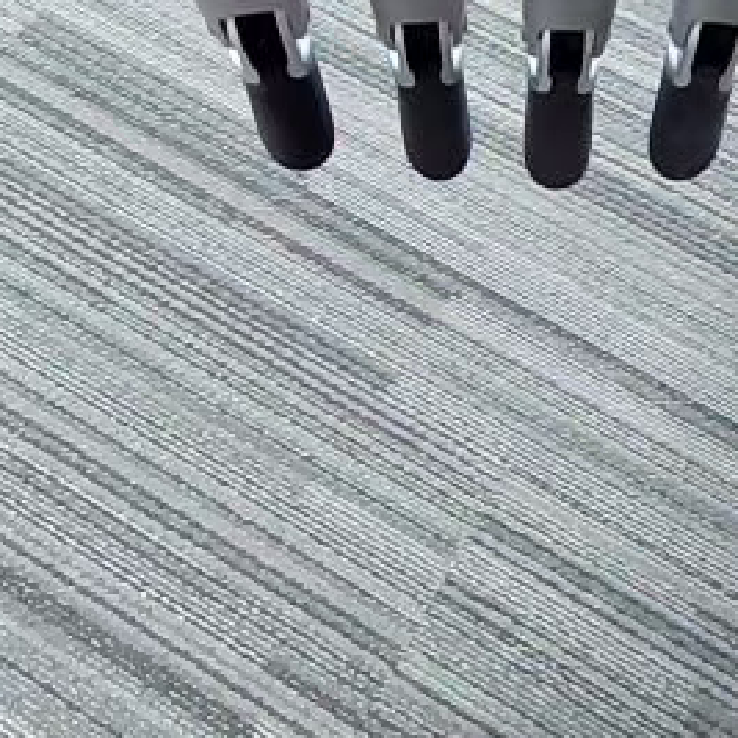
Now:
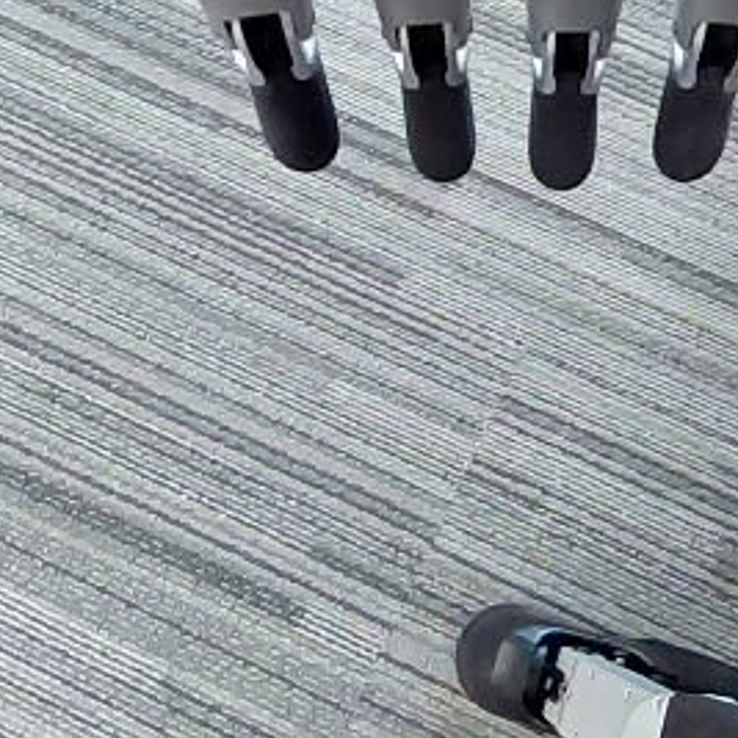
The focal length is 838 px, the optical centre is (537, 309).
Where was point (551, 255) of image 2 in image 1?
[544, 373]
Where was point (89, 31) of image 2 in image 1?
[116, 118]
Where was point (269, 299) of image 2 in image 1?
[257, 395]
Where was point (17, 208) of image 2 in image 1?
[20, 283]
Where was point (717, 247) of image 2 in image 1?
[711, 379]
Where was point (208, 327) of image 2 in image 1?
[193, 418]
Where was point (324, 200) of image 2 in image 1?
[325, 299]
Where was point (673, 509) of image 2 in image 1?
[648, 652]
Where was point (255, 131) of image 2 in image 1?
[265, 226]
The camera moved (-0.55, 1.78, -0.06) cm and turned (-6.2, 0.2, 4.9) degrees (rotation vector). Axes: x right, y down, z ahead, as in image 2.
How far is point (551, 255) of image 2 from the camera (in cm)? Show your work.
In image 1: (544, 373)
Lens distortion: small
Corrected for the turn = (544, 373) rotated by (6.2, -0.2, -4.9) degrees = (543, 282)
Disparity in y = 282 - 255 = 27 px
Pixels from centre = 282 - 309 = -27 px
Depth = (focal length * move down - pixels from centre * move ahead) / disparity = (838 * 1.78 - (-27) * (-0.06)) / 27 = (1491.64 - 1.62) / 27 = 1490.02 / 27 = 55.2 cm
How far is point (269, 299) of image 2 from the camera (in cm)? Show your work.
In image 1: (257, 395)
Lens distortion: small
Corrected for the turn = (257, 395) rotated by (6.2, -0.2, -4.9) degrees = (260, 328)
Disparity in y = 328 - 299 = 29 px
Pixels from centre = 328 - 309 = 19 px
Depth = (focal length * move down - pixels from centre * move ahead) / disparity = (838 * 1.78 - 19 * (-0.06)) / 29 = (1491.64 - (-1.14)) / 29 = 1492.78 / 29 = 51.5 cm
